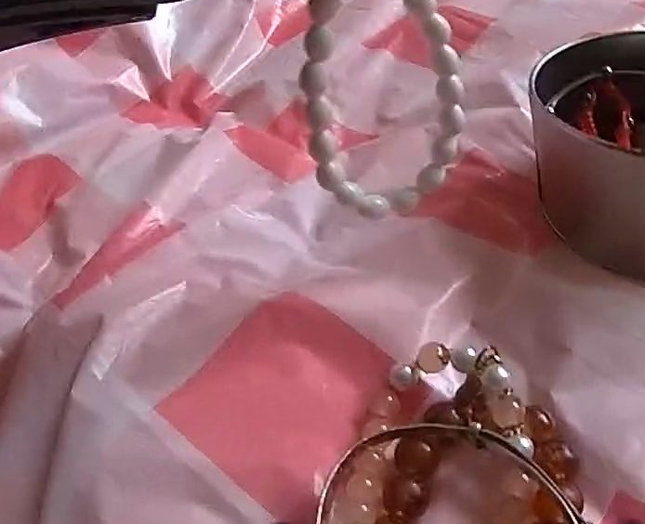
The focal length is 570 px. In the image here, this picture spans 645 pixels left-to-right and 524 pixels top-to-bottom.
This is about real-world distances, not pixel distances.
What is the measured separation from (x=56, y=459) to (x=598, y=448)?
152mm

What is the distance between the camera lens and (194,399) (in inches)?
6.11

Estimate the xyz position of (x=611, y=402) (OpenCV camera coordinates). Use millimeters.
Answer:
(73, 35, 130)

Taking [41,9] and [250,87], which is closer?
[41,9]

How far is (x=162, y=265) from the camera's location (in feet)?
0.650

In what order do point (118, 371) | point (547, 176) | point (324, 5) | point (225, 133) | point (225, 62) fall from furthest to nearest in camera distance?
point (225, 62)
point (225, 133)
point (547, 176)
point (118, 371)
point (324, 5)

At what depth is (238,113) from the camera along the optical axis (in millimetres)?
306

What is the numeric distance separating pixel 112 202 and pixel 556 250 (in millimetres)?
191

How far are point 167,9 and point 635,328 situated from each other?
341mm

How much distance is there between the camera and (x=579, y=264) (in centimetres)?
16.5

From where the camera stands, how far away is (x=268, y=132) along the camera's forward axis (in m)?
0.285

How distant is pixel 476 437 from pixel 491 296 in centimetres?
4.9

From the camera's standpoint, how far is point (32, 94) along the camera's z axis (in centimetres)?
30.7

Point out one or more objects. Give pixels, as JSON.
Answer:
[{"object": "white bead bracelet", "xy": [380, 94]}]

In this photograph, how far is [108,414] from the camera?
153 millimetres

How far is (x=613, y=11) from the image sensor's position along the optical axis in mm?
280

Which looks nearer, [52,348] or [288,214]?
[52,348]

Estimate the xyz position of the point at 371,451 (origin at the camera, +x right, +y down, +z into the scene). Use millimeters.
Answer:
(12, 47, 137)
